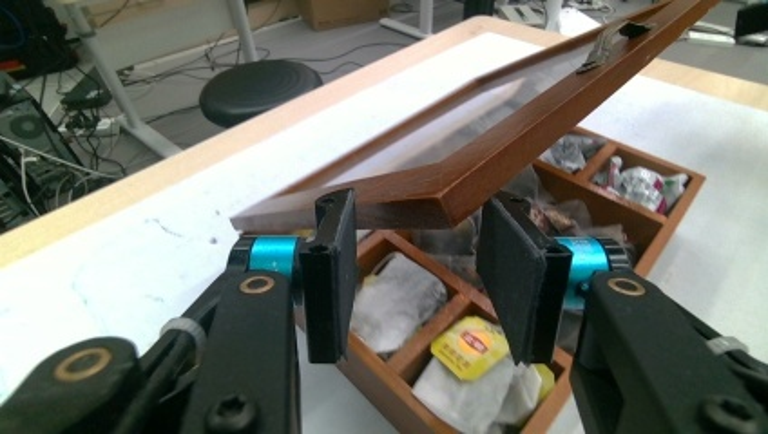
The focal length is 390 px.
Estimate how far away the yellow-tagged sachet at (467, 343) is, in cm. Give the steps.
True span: about 2.5 cm
Edge pixels: (454, 326), (487, 369)
Span in the image = sqrt((487 - 454)^2 + (369 - 326)^2) = 54 px
Depth = focal length * true span / span in the image = 390 * 2.5 / 54 = 18.1 cm
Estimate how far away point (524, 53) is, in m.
0.559
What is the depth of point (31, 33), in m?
1.983
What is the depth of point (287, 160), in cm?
38.8
